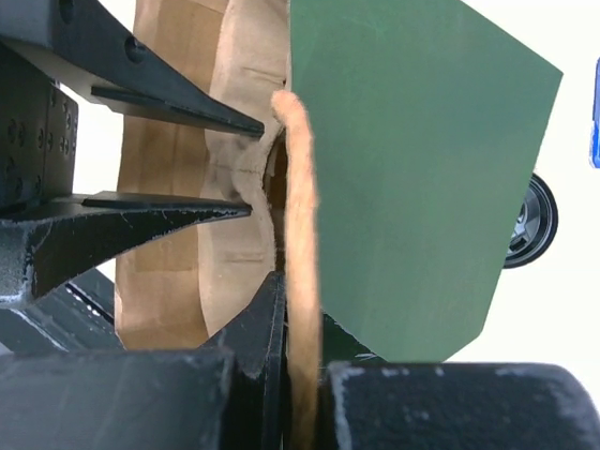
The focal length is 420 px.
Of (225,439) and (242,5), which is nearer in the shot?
(225,439)

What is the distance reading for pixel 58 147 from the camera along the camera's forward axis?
0.149m

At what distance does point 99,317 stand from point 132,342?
287 mm

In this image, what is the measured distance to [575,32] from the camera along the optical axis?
0.387 meters

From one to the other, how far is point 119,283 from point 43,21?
0.517ft

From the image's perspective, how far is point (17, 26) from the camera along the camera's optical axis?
0.092 metres

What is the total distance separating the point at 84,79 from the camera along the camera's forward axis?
122 mm

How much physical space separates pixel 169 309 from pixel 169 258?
0.099 ft

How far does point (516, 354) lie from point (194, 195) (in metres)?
0.372

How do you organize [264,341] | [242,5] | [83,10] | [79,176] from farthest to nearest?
[79,176], [242,5], [83,10], [264,341]

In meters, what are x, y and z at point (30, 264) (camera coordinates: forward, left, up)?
(0.100, 0.066, -0.010)

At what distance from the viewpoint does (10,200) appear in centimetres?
11.3

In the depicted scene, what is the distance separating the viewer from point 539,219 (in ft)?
1.259

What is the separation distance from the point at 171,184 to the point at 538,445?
0.221m

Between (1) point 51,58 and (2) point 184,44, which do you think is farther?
(2) point 184,44

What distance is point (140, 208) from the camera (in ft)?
0.487

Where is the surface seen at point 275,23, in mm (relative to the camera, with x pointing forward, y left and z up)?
(221, 13, 106)

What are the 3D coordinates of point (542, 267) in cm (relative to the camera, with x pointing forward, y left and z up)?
(41.6, -23.9, -4.2)

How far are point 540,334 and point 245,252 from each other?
34.1 centimetres

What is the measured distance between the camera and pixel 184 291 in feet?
0.824

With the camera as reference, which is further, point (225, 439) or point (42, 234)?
point (42, 234)

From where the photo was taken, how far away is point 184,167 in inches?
9.14

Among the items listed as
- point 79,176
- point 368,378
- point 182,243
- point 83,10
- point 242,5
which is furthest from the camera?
point 79,176
